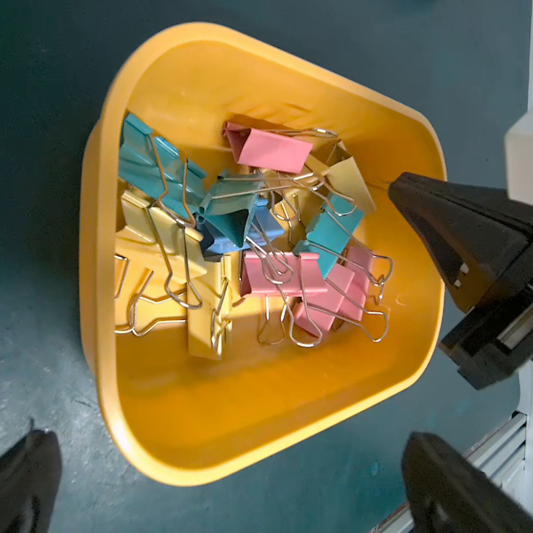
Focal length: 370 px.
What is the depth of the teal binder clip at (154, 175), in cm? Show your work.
True size ≈ 2.8 cm
Opposite edges: (142, 191), (176, 148)
Size in the image = √((176 − 142)² + (191 − 148)²) = 55 px
Depth = focal length × true size / size in the image = 370 × 2.8 / 55 = 18.8 cm
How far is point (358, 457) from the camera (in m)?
0.316
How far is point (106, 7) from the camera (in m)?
0.171
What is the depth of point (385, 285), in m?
0.275
